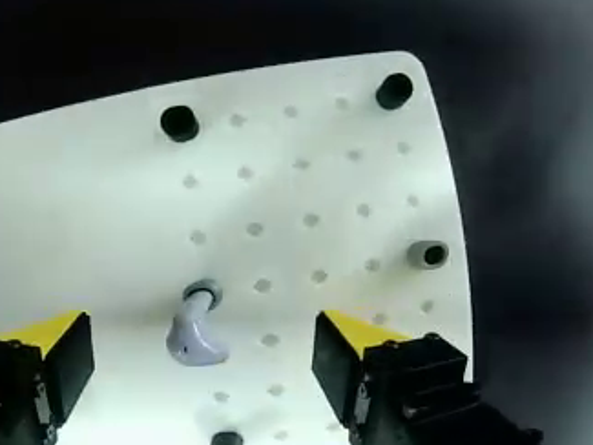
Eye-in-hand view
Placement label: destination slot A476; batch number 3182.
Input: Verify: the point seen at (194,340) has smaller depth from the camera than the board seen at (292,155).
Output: yep
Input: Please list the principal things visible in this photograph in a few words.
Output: White dimpled board, pegs, curved pale piece, gripper fingers
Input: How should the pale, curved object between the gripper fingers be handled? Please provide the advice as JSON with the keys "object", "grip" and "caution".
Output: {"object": "pale curved piece", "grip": "close the fingers gently on its sides", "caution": "avoid squeezing hard or striking the white surface"}
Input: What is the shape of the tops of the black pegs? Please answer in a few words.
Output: Round
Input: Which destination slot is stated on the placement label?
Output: The stated destination slot is A476.
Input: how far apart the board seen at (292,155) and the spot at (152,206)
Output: They're about 2.1 inches apart.
